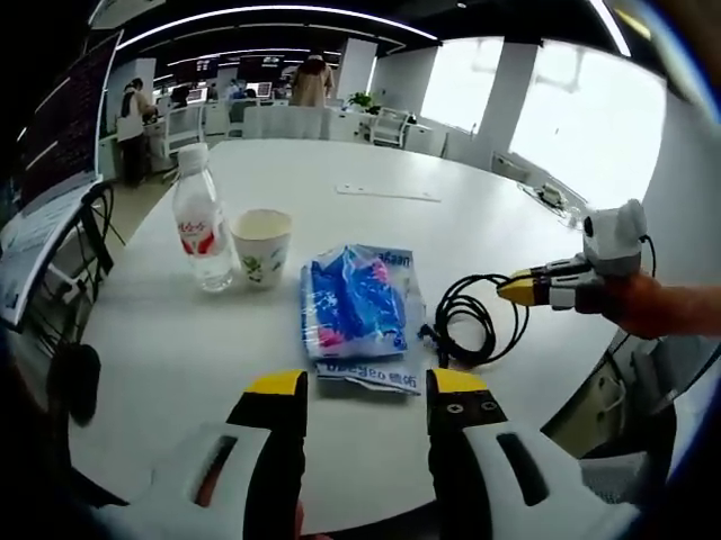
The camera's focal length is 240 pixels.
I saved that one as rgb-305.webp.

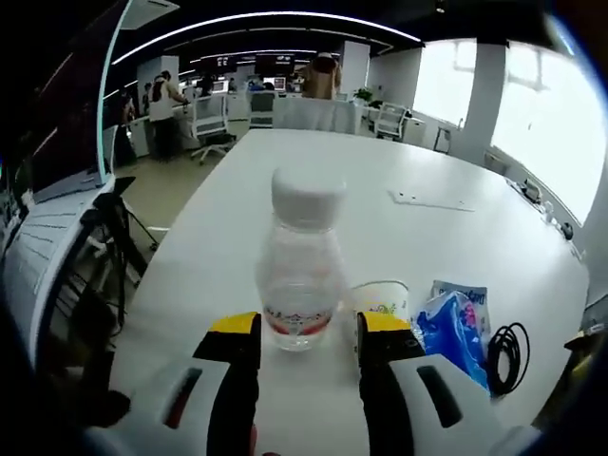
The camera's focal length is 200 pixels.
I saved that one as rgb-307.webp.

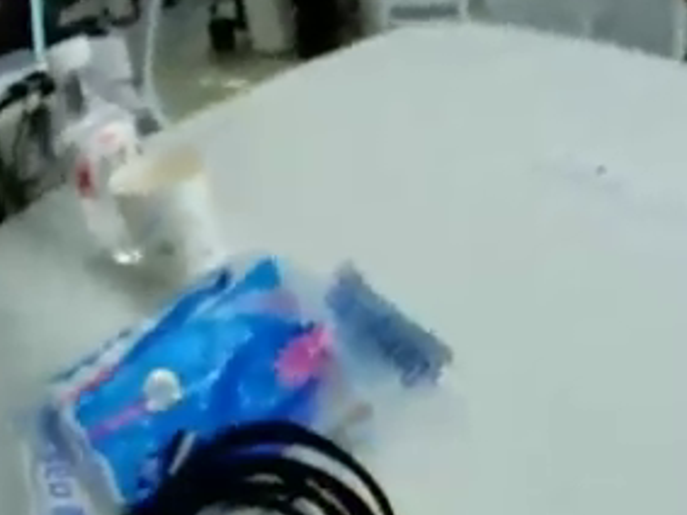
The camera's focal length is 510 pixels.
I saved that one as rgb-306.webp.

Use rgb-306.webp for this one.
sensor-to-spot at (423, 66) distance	73.0 cm
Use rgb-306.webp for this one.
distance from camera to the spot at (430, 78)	67.4 cm
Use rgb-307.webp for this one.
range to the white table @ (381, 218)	36.2 cm
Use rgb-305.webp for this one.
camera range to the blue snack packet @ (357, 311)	22.8 cm
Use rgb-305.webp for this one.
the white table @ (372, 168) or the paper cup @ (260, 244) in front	the paper cup
